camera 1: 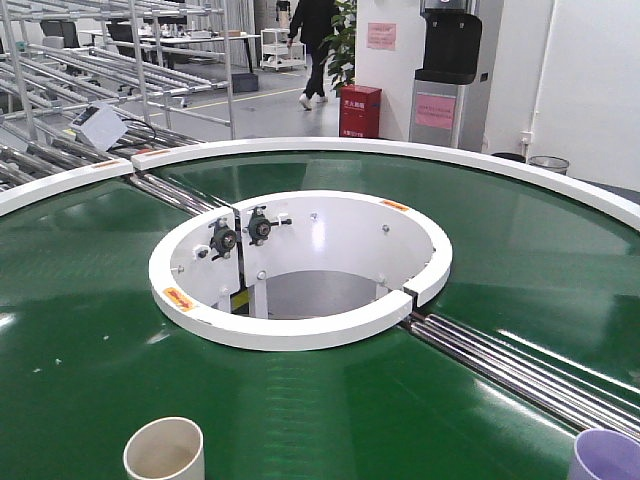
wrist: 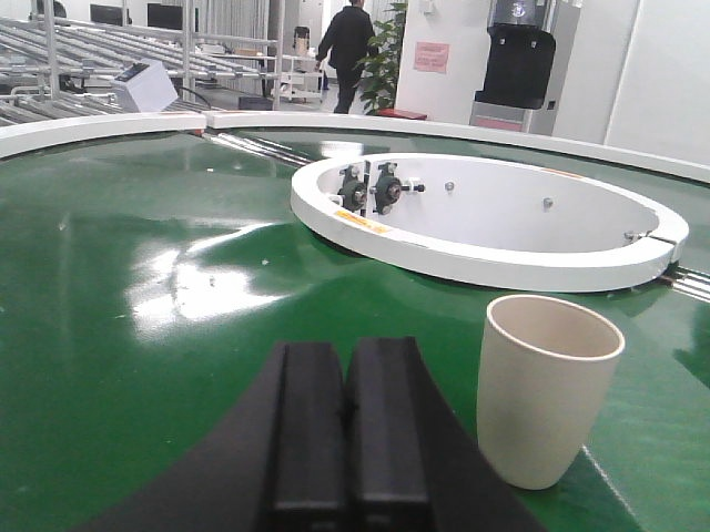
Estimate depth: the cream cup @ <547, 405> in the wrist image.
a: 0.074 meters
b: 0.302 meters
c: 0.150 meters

b

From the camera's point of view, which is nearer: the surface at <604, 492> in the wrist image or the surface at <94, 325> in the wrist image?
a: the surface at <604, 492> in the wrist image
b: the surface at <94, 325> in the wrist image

a

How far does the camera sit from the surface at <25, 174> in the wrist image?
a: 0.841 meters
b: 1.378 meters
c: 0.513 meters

a

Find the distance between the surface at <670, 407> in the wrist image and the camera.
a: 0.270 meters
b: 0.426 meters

b

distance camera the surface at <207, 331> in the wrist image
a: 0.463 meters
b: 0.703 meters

a

